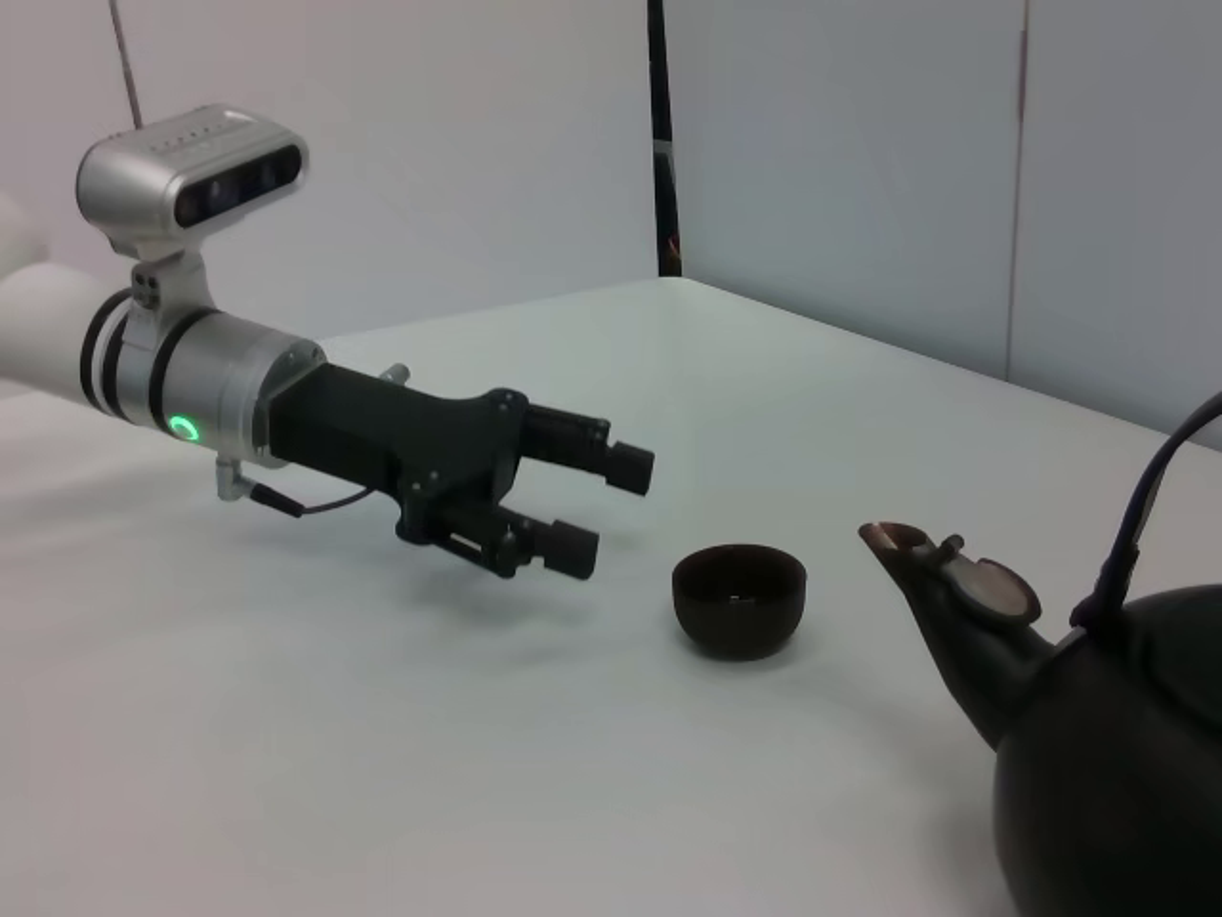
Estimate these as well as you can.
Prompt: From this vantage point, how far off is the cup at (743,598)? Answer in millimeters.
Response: The depth is 459 millimeters.

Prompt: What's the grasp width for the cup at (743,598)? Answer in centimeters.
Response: 5.0 centimeters or so.

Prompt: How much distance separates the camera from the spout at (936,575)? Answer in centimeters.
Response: Close to 31.2 centimeters.

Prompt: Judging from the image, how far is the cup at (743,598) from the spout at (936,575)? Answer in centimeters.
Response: Roughly 15.4 centimeters in a straight line.

